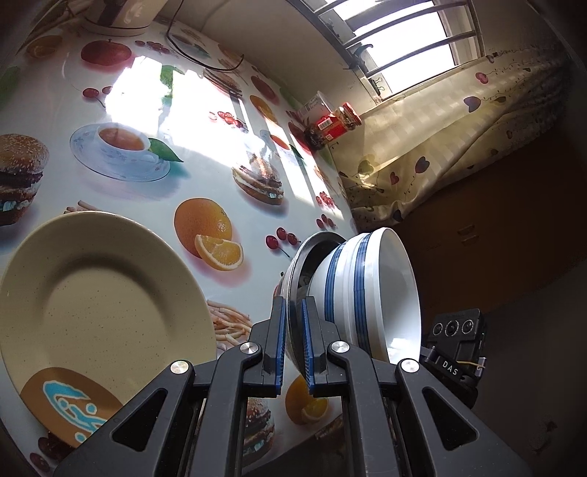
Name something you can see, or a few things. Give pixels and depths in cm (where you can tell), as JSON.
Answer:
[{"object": "dark-rimmed bowl", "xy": [294, 290], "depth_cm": 13.3}, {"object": "cream plate", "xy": [99, 294]}, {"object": "table", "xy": [206, 121], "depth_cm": 25.0}]

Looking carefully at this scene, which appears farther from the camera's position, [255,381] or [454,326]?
[454,326]

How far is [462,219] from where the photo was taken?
2.826ft

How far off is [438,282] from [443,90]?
2.757 ft

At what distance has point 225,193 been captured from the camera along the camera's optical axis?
0.788 feet

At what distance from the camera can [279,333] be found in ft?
0.29

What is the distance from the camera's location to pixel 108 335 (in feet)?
0.30

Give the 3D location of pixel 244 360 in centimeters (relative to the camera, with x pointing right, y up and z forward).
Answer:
(-1.6, -4.0, 7.1)

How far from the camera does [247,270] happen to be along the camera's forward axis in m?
0.23

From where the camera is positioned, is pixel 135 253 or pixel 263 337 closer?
pixel 263 337

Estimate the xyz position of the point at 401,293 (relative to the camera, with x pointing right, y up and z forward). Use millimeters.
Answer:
(94, -41, 174)

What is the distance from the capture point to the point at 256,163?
0.31m

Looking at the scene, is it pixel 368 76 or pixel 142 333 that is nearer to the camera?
pixel 142 333

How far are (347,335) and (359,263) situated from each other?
1.48 inches

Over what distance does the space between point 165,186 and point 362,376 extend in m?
0.21

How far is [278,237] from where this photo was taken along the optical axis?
287 mm

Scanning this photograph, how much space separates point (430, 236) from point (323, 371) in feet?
3.72

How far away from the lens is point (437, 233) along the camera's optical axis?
0.95 metres
